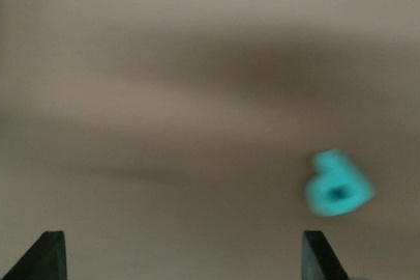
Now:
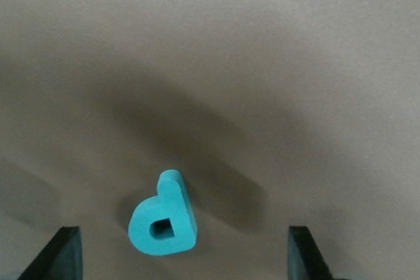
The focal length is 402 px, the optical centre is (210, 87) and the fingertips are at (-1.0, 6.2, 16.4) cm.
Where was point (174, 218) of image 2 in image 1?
[347, 184]
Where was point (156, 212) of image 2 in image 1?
[326, 184]
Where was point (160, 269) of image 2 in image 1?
[354, 221]
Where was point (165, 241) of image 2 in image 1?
[346, 200]
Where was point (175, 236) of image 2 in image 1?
[354, 195]
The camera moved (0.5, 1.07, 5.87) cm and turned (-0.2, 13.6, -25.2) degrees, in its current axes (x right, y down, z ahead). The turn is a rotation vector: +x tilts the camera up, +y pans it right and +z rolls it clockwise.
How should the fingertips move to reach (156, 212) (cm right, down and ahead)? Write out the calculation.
Match in image 1: (326, 184)
Lens distortion: small
With the camera's turn undone = (326, 184) rotated by (0.2, -13.6, 25.2) degrees = (180, 199)
Parallax in x = 180 − 156 = 24 px
Pixels from centre = 180 − 210 = -30 px
Depth = (focal length × move right − pixels from centre × move ahead) / parallax = (402 × 0.5 − (-30) × 5.87) / 24 = (201 − (-176.1)) / 24 = 377.1 / 24 = 15.7 cm
Right of the camera = (x − centre x) × depth / focal length = (156 − 210) × 15.7 / 402 = -2.1 cm
Down from the camera = (y − centre y) × depth / focal length = (212 − 87) × 15.7 / 402 = 4.9 cm
From the fingertips = (right, down, depth) − fingertips = (-2.1, 4.9, 15.7) − (-1.0, 6.2, 16.4) = (-1.1, -1.3, -0.7) cm
Between the fingers? maybe
